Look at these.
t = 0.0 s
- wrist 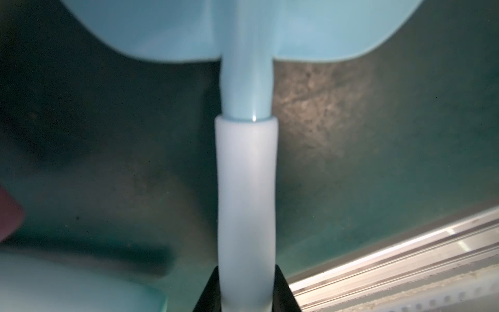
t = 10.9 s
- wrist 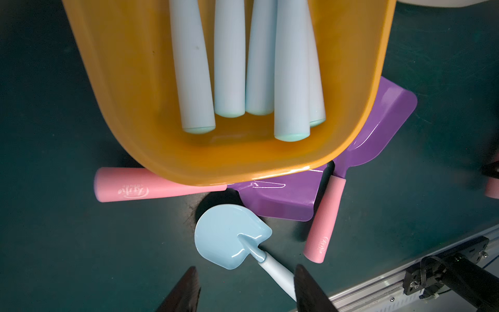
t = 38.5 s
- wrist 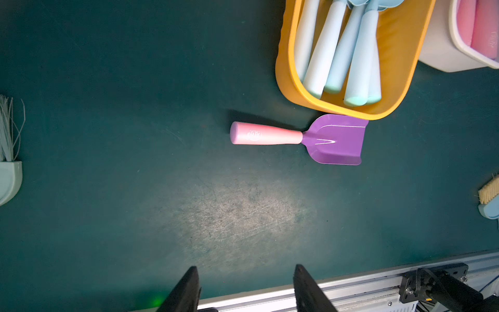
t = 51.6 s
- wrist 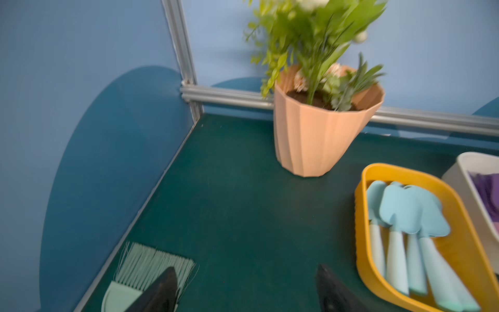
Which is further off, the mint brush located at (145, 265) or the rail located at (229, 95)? The rail.
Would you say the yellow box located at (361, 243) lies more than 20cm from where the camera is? Yep.
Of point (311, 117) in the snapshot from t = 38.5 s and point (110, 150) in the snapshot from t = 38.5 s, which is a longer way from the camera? Point (311, 117) in the snapshot from t = 38.5 s.
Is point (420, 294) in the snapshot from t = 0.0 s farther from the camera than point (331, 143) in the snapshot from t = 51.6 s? Nope.
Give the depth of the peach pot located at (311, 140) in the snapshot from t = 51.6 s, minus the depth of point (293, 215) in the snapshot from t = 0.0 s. 23.0cm.
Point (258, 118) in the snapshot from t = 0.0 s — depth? 5.3cm.
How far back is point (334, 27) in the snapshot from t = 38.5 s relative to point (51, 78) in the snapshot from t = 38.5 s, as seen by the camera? 3.6cm.
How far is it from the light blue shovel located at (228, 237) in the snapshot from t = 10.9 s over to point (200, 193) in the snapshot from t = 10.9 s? 5.9cm.
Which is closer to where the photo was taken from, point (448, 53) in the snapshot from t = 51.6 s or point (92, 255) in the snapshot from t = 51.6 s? Point (92, 255) in the snapshot from t = 51.6 s.
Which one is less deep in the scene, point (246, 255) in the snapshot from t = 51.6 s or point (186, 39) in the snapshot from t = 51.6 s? Point (246, 255) in the snapshot from t = 51.6 s.
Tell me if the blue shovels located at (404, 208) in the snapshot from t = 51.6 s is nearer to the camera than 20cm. Nope.
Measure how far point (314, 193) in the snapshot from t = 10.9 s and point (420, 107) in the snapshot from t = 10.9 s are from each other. 17.2cm.
